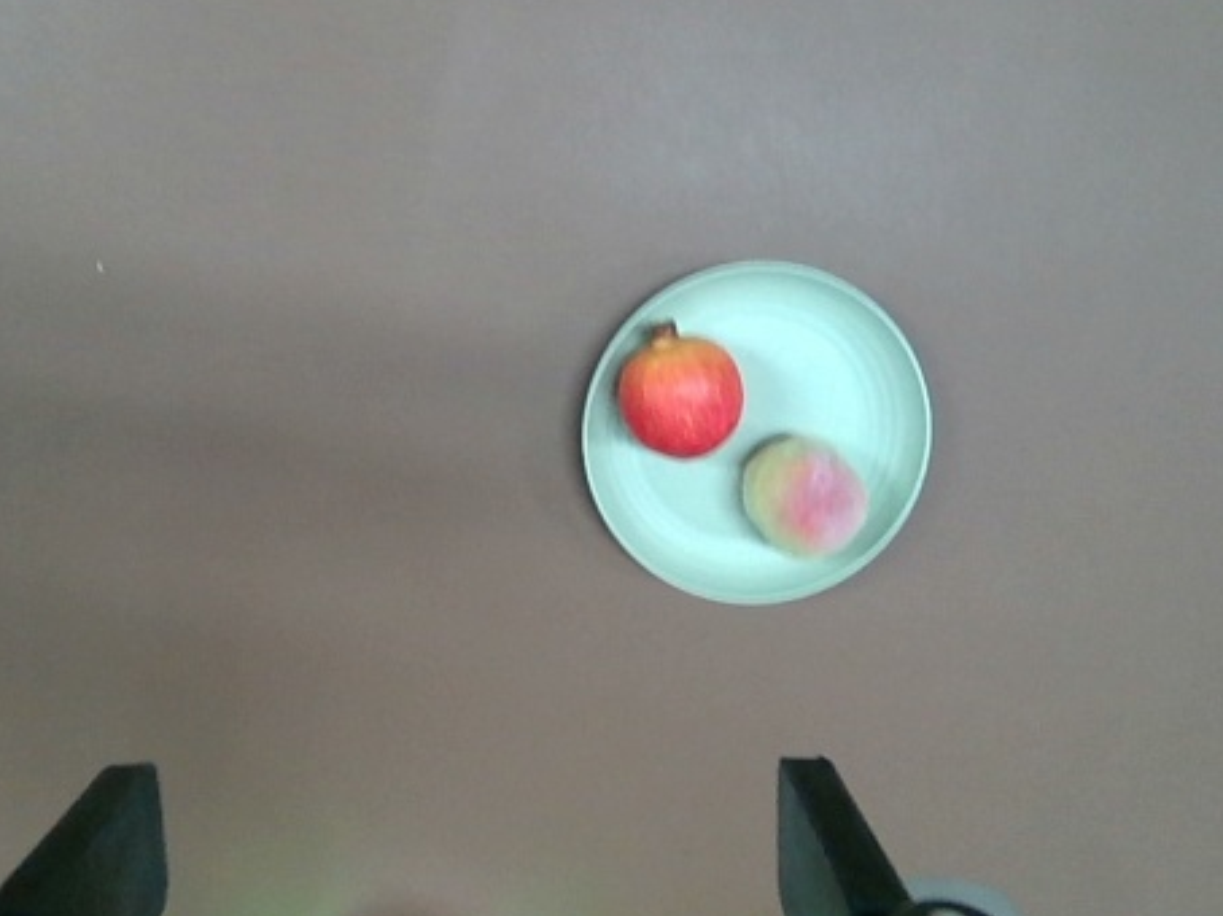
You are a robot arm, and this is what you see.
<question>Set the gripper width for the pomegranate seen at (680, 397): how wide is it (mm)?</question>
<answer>75mm or so.</answer>
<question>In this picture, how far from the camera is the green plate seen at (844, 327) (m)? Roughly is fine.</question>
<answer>Depth: 0.67m.</answer>
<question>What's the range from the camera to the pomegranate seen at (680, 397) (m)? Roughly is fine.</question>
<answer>0.62m from the camera.</answer>
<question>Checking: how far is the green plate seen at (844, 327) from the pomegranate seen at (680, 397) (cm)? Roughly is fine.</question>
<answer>roughly 13cm</answer>
